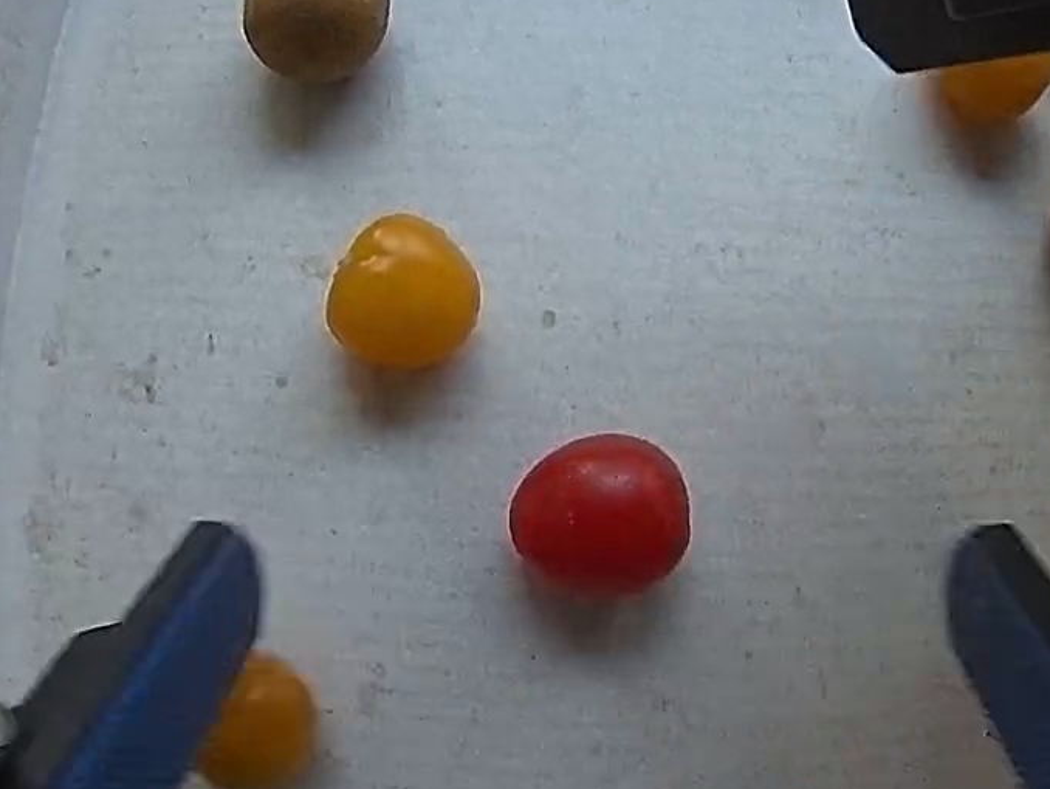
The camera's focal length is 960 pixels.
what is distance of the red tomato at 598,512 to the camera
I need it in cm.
12.3

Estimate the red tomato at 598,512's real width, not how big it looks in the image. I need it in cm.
2.5

